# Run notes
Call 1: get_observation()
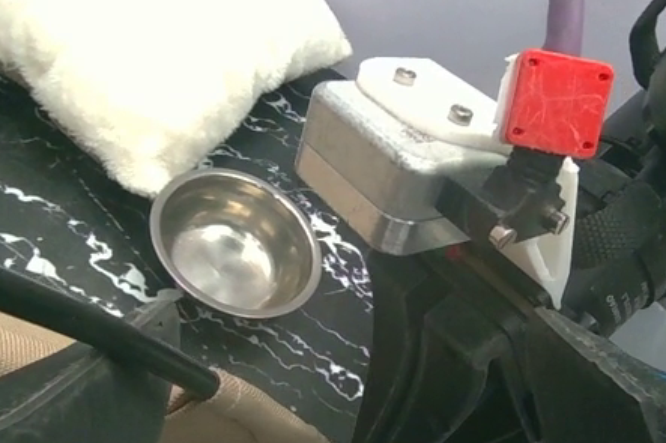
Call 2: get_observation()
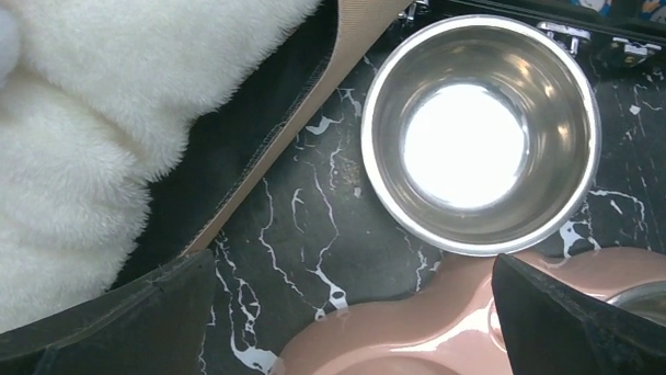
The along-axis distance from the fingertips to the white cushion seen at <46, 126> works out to 0.067 metres.
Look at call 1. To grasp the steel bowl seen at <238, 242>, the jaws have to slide left.
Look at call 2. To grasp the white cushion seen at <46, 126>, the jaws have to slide left.
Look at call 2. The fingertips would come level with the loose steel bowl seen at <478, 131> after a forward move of 0.150 metres.
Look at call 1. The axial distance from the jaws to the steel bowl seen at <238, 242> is 0.255 metres.
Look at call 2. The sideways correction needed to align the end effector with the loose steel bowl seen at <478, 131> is 0.078 metres right.
